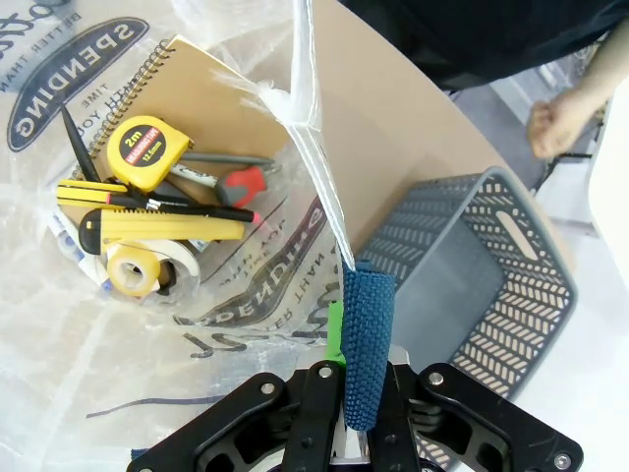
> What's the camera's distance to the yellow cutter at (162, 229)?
Around 20.4 cm.
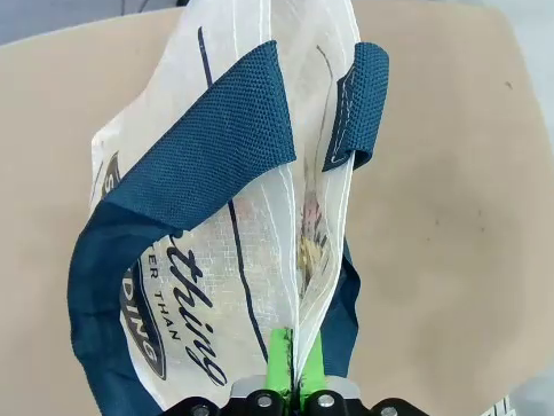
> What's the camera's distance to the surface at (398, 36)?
Around 49.8 cm.
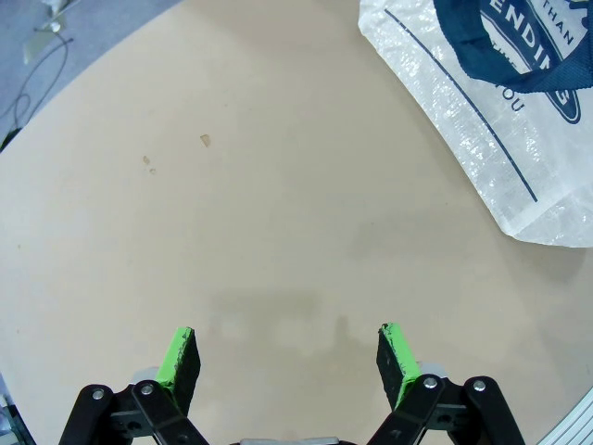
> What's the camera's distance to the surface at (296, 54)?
Around 28.3 cm.
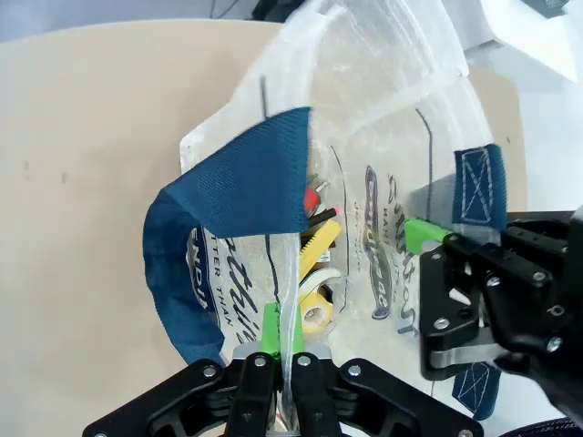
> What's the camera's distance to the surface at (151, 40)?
Around 32.5 cm.
